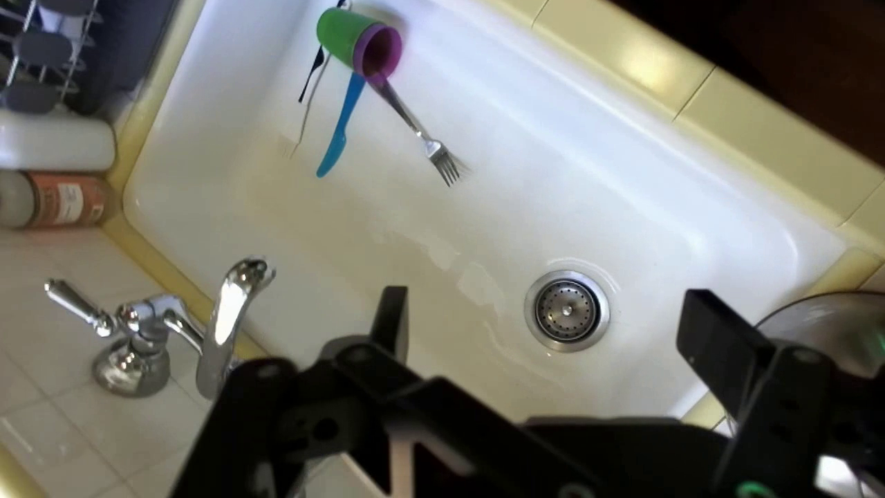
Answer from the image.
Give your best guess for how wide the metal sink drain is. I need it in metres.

0.109m

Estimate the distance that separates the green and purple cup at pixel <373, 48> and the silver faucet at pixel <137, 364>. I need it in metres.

0.474m

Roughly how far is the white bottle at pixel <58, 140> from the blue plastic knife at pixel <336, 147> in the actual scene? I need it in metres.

0.335m

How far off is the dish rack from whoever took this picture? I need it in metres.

0.551m

